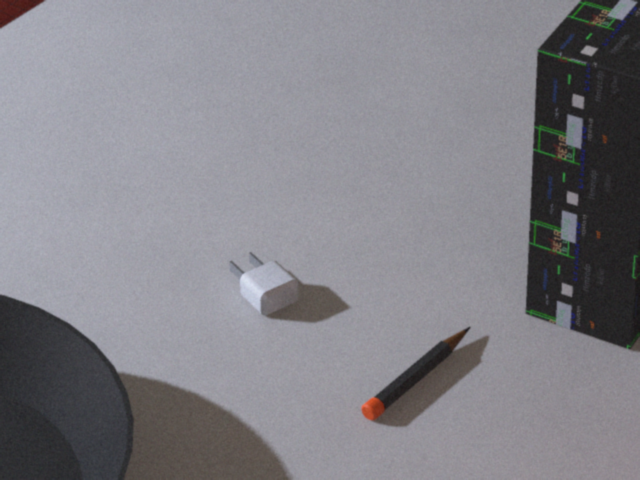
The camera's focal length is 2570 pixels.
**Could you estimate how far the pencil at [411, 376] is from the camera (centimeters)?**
It's 132 cm away.

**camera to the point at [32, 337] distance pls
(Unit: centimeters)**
About 131 cm.

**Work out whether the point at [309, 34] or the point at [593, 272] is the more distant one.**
I think the point at [309, 34].

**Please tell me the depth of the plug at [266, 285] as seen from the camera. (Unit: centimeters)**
The depth is 137 cm.

